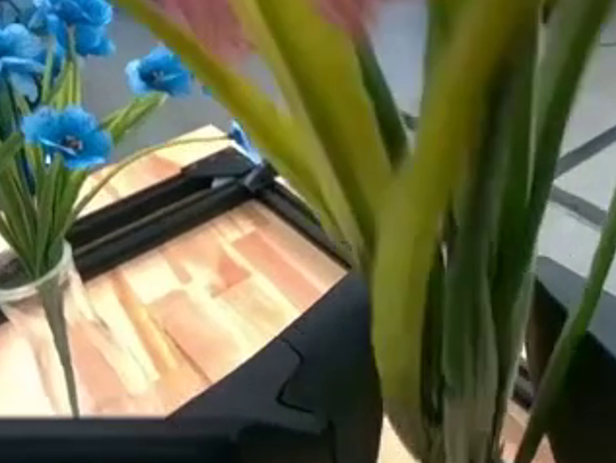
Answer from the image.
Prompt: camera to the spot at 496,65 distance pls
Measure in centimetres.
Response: 6.6 centimetres

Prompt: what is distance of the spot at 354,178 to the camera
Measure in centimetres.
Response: 7.9 centimetres

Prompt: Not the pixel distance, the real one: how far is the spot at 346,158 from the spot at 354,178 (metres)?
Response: 0.003 metres

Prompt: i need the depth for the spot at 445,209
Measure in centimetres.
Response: 7.4 centimetres

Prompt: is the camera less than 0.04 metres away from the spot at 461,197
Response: nope

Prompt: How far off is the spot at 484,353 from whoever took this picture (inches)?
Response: 3.3 inches

